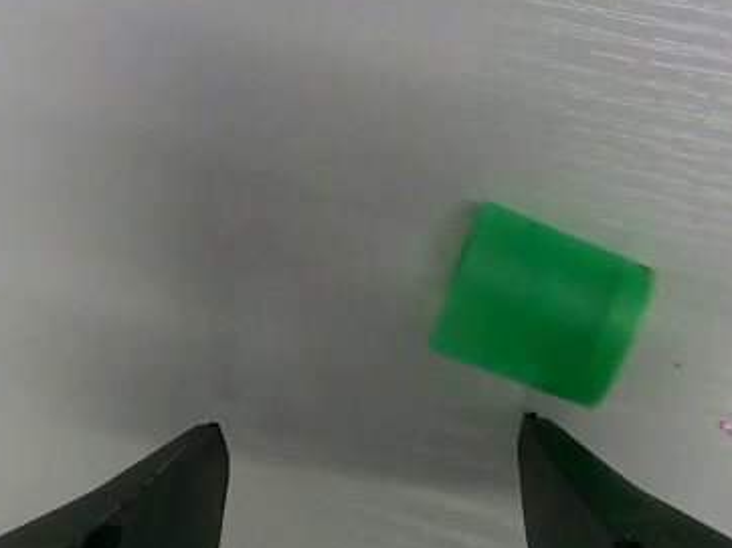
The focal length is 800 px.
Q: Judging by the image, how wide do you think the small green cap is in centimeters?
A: 3.2 centimeters.
